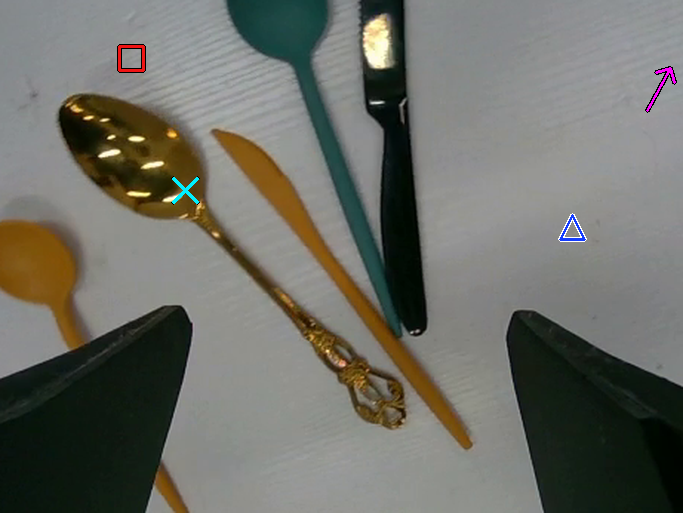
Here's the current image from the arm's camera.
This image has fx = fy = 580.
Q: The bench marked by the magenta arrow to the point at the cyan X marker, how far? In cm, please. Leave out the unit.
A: 21.3
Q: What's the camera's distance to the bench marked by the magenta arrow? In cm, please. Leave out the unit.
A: 23.5
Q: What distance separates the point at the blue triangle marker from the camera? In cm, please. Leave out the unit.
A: 25.2
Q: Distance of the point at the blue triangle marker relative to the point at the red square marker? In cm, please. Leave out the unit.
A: 21.0
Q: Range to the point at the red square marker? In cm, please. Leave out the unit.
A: 25.9
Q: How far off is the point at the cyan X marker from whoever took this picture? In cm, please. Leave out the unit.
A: 25.5
